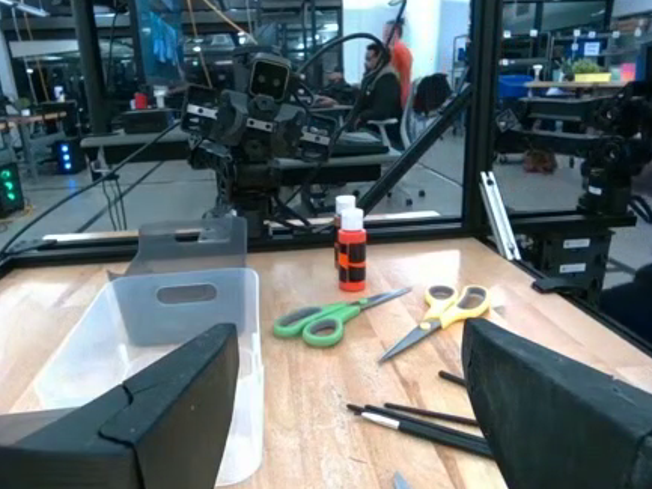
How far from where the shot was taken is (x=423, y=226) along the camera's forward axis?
809mm

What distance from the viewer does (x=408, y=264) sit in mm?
694

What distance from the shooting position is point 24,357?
0.473 m

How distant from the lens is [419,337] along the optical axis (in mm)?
485

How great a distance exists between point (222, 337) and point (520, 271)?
62.1cm

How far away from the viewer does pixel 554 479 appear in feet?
0.246

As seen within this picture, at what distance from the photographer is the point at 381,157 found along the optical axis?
1.212 metres

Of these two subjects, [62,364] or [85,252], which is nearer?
[62,364]

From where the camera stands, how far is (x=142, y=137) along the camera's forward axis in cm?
116.7

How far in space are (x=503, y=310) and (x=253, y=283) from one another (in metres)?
0.281

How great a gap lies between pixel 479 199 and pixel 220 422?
2.439ft

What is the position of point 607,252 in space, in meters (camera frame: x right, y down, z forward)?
(0.466, 0.013, 0.828)

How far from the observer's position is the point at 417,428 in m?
0.360

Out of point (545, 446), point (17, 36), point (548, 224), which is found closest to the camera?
point (545, 446)

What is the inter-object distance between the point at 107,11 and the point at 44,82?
413.3 cm

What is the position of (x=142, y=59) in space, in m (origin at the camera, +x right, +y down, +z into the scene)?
(-0.426, -0.429, 1.111)

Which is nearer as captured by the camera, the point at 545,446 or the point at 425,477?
the point at 545,446

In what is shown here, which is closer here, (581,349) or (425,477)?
(425,477)

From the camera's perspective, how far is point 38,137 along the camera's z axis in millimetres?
4618

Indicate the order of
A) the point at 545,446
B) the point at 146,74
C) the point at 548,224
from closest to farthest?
the point at 545,446
the point at 548,224
the point at 146,74

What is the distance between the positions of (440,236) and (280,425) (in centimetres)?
49.8

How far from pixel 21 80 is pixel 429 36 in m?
3.821

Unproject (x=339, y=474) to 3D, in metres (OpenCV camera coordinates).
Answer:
(0.009, 0.153, 0.322)
